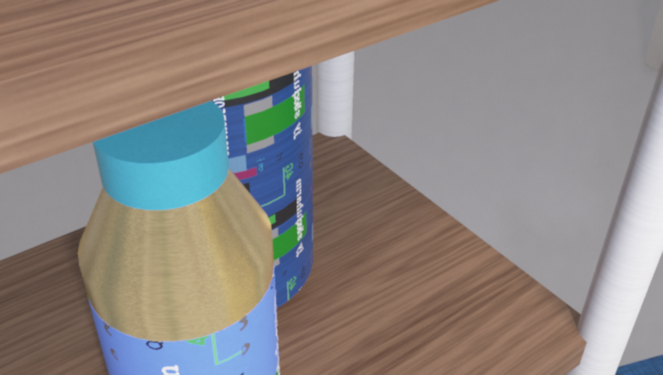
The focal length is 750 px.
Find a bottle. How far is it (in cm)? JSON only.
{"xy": [179, 254], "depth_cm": 17.2}
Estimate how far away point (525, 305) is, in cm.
28.4
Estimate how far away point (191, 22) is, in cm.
10.4
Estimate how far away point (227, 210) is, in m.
0.18
